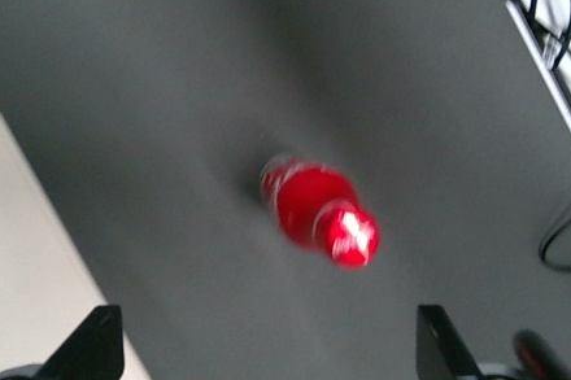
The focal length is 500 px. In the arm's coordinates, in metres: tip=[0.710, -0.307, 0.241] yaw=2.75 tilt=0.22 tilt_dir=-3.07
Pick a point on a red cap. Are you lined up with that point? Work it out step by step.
Red cap: pixel (345, 231)
Where the gripper would land: (225, 203)
Error right in the picture: about 0.044 m
Error up in the picture: about 0.011 m (measured in the arm's xy plane; from this camera angle, the point appears below the landing spot)
Picture right, in the arm's axes = (cos(yaw), sin(yaw)) = (cos(2.75), sin(2.75)) = (-0.924, 0.382)
Picture up, in the arm's axes = (-sin(yaw), cos(yaw)) = (-0.382, -0.924)
Move = error right * picture right + error up * picture up = 0.044 * (-0.924, 0.382) + 0.011 * (-0.382, -0.924) = (-0.045, 0.007) m
Target = tip + move = (0.710, -0.307) + (-0.045, 0.007) = (0.665, -0.300) m
Length of the move = sqrt((-0.045)^2 + 0.007^2) = 0.046 m
Lined up (within 0.02 m)? 0.046 >= 0.02, so no
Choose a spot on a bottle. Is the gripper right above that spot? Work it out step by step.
Bottle: pixel (313, 202)
Where the gripper would land: (225, 203)
Error right in the picture: about 0.038 m
Error up in the picture: about 0.018 m
Picture right, in the arm's axes = (cos(yaw), sin(yaw)) = (cos(2.75), sin(2.75)) = (-0.924, 0.382)
Picture up, in the arm's axes = (-sin(yaw), cos(yaw)) = (-0.382, -0.924)
Move = error right * picture right + error up * picture up = 0.038 * (-0.924, 0.382) + 0.018 * (-0.382, -0.924) = (-0.042, -0.002) m
Target = tip + move = (0.710, -0.307) + (-0.042, -0.002) = (0.668, -0.309) m
Length of the move = sqrt((-0.042)^2 + (-0.002)^2) = 0.042 m
Lined up (within 0.02 m)? 0.042 >= 0.02, so no
